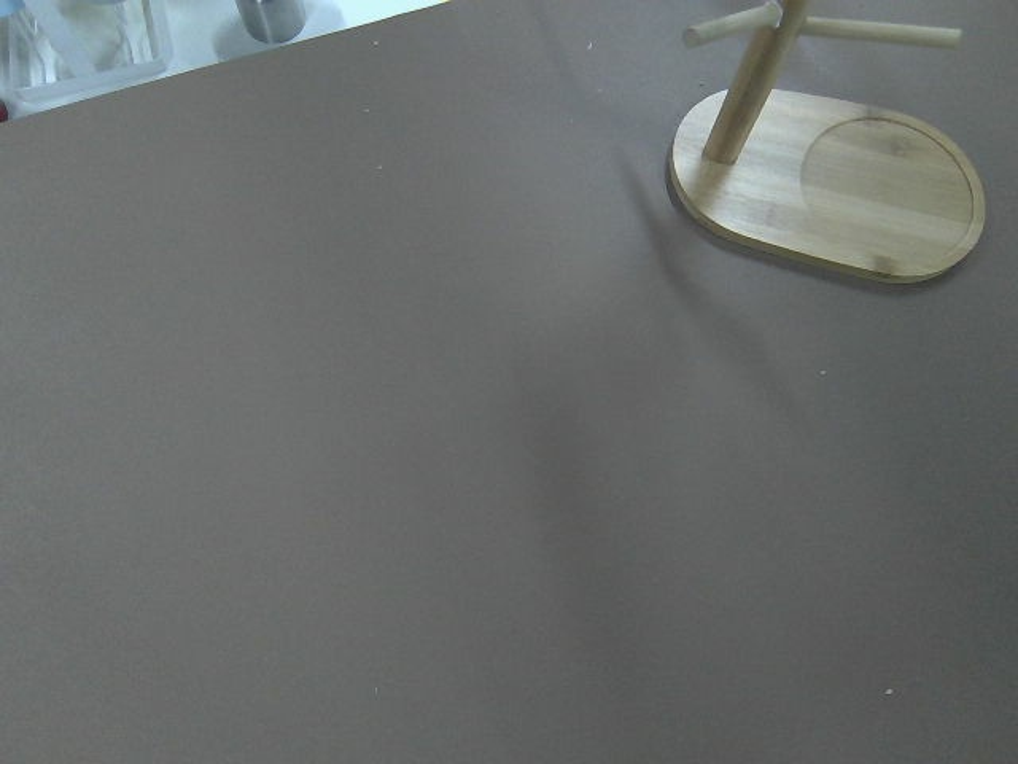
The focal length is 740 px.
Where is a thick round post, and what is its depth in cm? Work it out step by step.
Position in the image: (757, 72)
Opposite edges: (738, 70), (773, 86)
Apparent span = √((773 - 738)² + (86 - 70)²) = 38 px
Actual span ≈ 2.3 cm
Depth = focal length × actual span / apparent span = 740 × 2.3 / 38 = 44.8 cm
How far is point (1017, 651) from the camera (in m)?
0.417
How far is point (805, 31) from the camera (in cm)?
40.6
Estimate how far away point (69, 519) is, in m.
0.428
